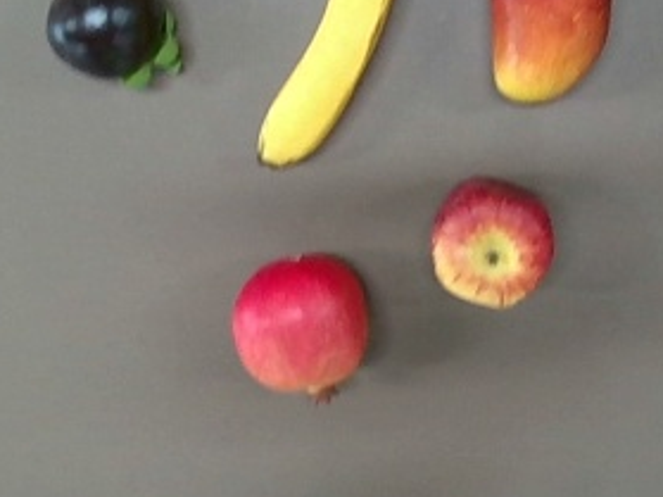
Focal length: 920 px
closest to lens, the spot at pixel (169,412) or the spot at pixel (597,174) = the spot at pixel (597,174)
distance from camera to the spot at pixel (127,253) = 0.58 m
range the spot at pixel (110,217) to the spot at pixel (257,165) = 0.10 m
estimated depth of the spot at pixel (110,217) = 0.57 m
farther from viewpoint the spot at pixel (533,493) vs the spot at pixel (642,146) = the spot at pixel (533,493)
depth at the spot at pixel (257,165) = 0.55 m
